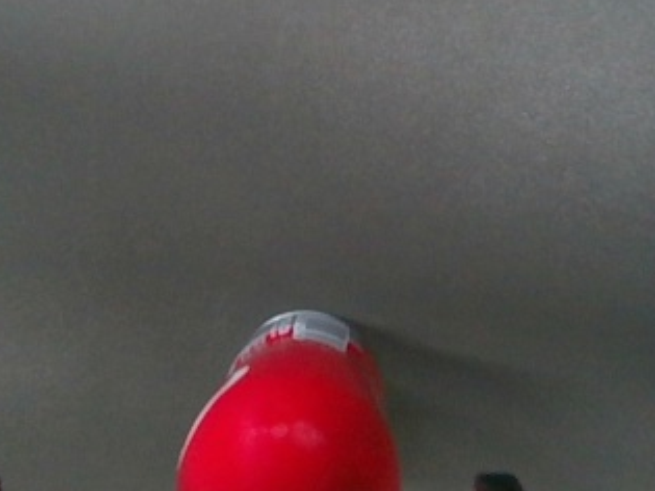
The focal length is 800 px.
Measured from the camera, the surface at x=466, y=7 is 28.7 centimeters away.
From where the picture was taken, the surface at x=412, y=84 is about 28.9 centimeters away.
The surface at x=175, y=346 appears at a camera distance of 29.3 centimeters.
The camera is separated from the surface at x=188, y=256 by 29.2 centimeters.
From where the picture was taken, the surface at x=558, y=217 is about 29.0 centimeters away.
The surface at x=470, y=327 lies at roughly 29.2 centimeters from the camera.
